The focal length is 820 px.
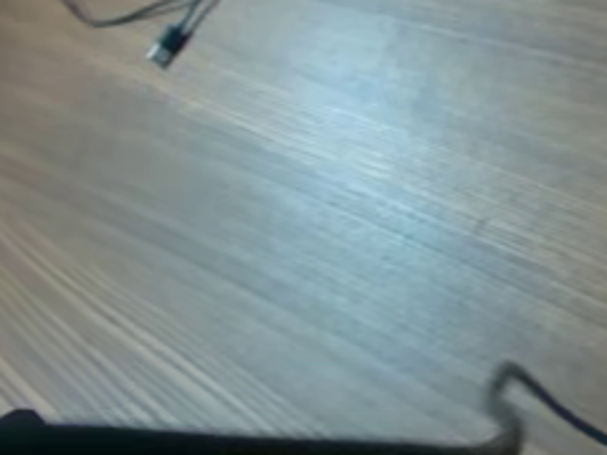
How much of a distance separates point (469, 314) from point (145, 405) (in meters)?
0.21

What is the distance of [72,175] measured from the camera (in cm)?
58.7

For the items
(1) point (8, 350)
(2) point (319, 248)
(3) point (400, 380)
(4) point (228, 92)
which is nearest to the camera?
(3) point (400, 380)

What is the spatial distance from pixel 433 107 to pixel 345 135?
57mm

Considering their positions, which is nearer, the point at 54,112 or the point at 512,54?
the point at 512,54

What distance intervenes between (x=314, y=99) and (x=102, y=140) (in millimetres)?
168

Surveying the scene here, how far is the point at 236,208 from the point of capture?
509mm

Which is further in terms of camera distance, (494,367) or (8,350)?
(8,350)

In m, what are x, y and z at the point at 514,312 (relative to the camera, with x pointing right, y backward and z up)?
(0.106, -0.407, -0.042)

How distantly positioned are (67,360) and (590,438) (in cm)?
32.9

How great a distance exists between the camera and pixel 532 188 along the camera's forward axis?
1.371ft

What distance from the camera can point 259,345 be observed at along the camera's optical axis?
47.7 centimetres

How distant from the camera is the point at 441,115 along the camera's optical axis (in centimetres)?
45.5

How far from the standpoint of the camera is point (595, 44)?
1.377 feet

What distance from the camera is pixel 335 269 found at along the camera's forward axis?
46.5cm

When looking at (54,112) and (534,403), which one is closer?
(534,403)

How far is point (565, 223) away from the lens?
1.327ft

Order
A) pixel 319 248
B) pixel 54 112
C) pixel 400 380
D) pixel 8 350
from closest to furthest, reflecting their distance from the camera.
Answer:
1. pixel 400 380
2. pixel 319 248
3. pixel 8 350
4. pixel 54 112

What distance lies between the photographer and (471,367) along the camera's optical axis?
41.1 cm

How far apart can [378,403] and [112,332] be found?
0.620ft

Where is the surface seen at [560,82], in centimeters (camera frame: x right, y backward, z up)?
(13.8, -42.4, 7.8)

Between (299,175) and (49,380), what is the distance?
212 mm

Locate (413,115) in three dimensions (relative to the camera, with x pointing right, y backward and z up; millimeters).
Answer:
(64, -464, 65)
